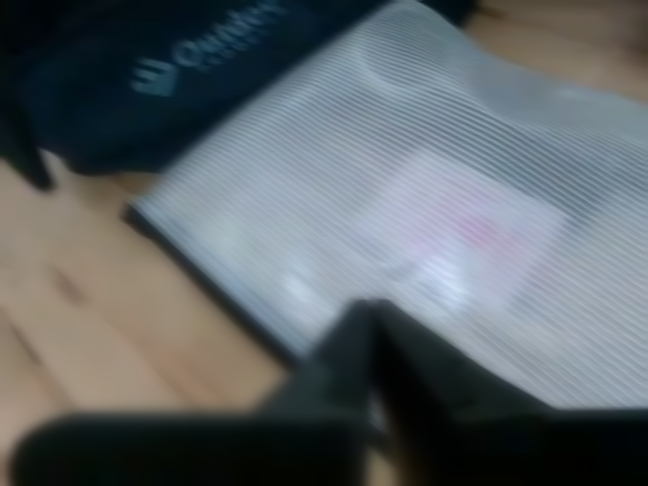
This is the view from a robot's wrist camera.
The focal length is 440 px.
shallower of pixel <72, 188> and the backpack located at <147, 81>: the backpack located at <147, 81>
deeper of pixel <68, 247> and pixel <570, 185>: pixel <68, 247>
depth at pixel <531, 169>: 25.6 centimeters
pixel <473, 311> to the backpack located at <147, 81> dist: 23.6 centimeters
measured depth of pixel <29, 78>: 26.8 centimeters
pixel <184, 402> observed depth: 24.2 centimeters
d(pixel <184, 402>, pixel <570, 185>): 24.8 centimeters
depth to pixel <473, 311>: 22.6 centimeters
